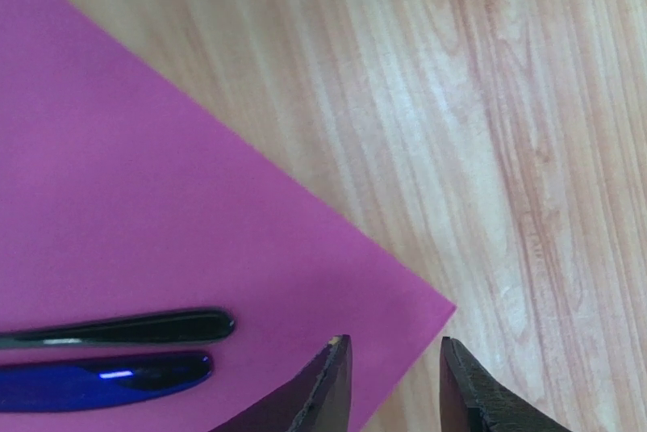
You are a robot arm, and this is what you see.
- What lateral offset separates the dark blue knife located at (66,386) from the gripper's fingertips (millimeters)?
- Left: 107 millimeters.
